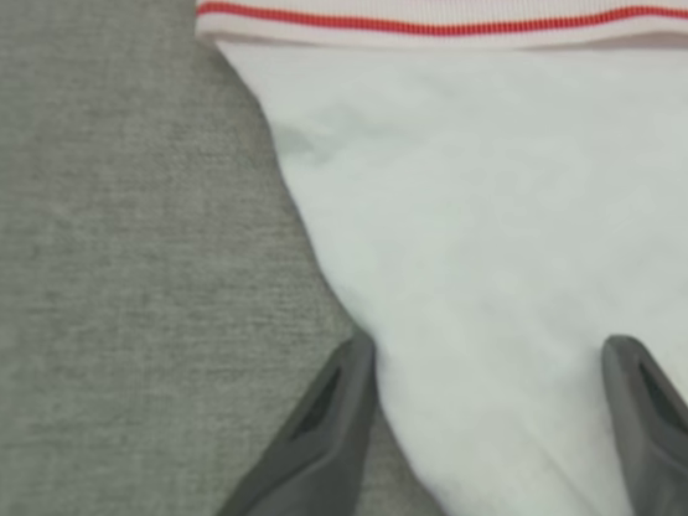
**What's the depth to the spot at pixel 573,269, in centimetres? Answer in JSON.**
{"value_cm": 10.8}

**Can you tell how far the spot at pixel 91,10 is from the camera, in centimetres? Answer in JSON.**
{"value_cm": 16.0}

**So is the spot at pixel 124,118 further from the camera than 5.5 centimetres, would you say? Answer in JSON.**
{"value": true}

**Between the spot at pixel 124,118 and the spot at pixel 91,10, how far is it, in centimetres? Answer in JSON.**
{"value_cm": 3.8}

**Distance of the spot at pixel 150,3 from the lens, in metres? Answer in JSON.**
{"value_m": 0.162}

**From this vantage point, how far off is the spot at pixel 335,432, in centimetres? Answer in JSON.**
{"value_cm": 8.3}

